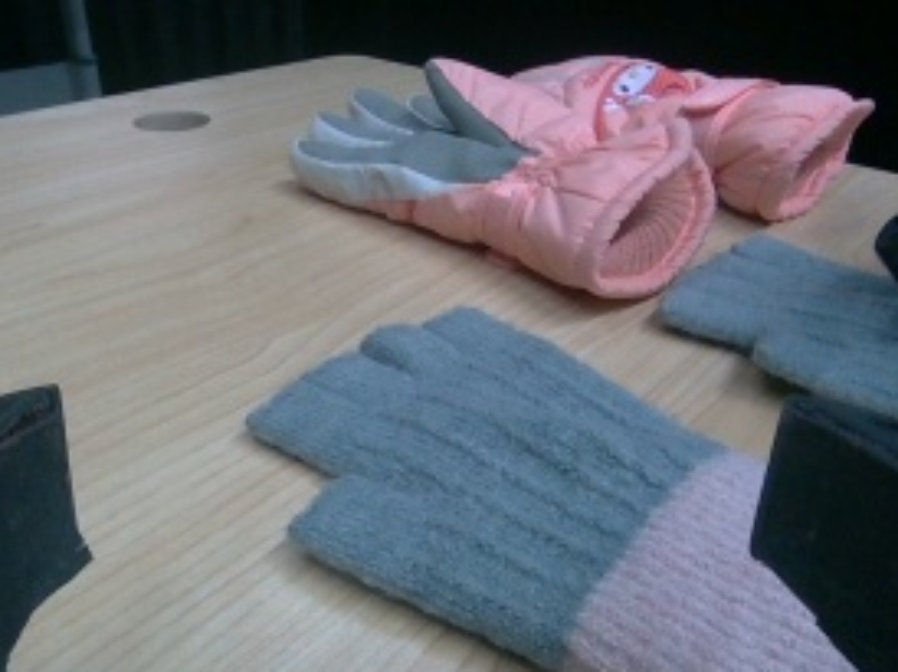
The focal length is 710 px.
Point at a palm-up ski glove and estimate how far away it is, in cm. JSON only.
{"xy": [591, 208], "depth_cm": 25.0}
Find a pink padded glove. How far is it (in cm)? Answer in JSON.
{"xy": [775, 129], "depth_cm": 31.6}
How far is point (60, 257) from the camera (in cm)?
29.9
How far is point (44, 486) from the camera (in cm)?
8.7
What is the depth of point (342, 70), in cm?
60.4
